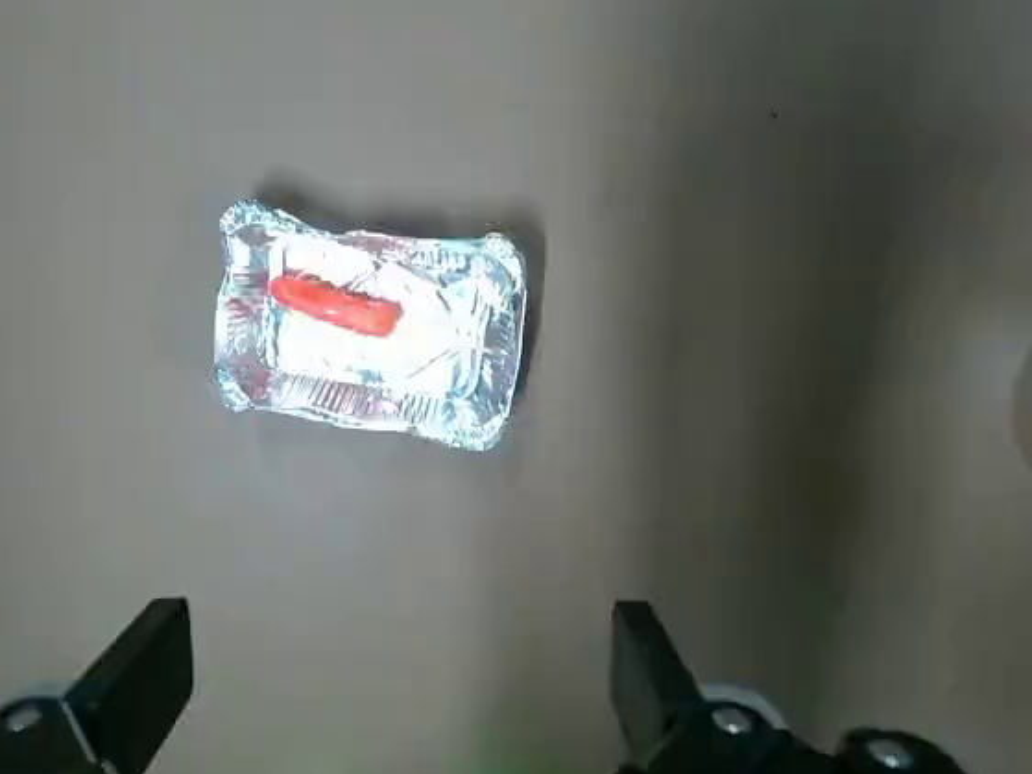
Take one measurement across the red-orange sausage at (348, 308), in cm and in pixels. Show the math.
Physical span ≈ 10.0 cm
Opposite edges: (270, 284), (395, 323)
Span in pixels = √((395 - 270)² + (323 - 284)²) = 131 px
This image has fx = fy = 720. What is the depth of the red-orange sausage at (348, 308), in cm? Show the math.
Depth = focal length × physical span / span in pixels = 720 × 10.0 / 131 = 55.0 cm
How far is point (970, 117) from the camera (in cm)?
49.7
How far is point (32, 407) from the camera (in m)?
0.602
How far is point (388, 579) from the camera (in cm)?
61.5
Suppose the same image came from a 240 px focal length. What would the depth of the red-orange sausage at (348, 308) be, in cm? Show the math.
Depth = focal length × physical span / span in pixels = 240 × 10.0 / 131 = 18.3 cm
